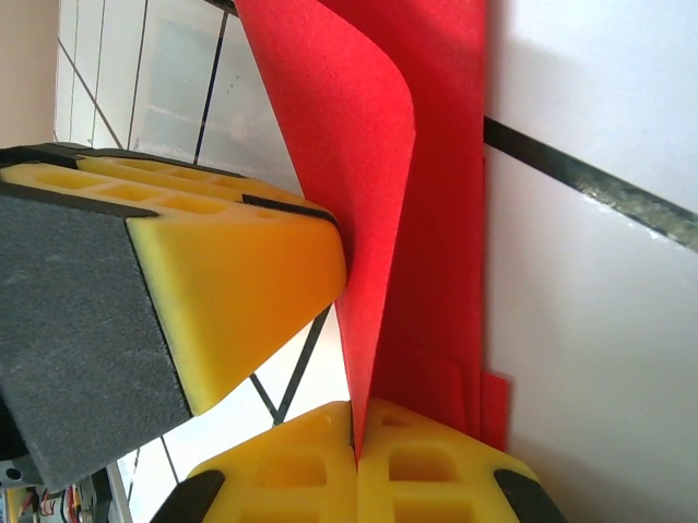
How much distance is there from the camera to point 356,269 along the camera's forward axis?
89 millimetres

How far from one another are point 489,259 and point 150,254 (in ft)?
0.18

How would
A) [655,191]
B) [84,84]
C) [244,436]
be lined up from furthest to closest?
[84,84] → [244,436] → [655,191]

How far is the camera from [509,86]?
2.86 inches

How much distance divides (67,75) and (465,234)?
48.1cm

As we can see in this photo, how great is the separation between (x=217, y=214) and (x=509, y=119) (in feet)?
0.17

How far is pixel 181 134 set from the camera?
0.19 meters

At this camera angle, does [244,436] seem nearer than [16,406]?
No

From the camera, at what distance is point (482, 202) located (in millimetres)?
76

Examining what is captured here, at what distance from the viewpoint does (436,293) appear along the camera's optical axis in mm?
84

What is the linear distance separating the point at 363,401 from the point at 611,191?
5.2cm

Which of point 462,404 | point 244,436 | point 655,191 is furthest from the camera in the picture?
point 244,436

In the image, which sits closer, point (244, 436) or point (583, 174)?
point (583, 174)

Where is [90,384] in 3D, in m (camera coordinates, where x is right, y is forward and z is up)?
(-0.043, 0.071, -0.020)

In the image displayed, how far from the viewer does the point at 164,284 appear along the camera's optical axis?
0.216ft

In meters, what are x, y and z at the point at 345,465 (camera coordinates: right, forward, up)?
(0.000, 0.064, -0.031)

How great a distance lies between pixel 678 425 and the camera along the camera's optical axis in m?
0.06

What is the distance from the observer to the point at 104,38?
11.52 inches

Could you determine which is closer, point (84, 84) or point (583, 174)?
point (583, 174)

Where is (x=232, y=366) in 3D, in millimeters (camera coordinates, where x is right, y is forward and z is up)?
(-20, 74, -18)

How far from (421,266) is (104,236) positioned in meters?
0.06

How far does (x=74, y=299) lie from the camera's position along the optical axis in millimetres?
66
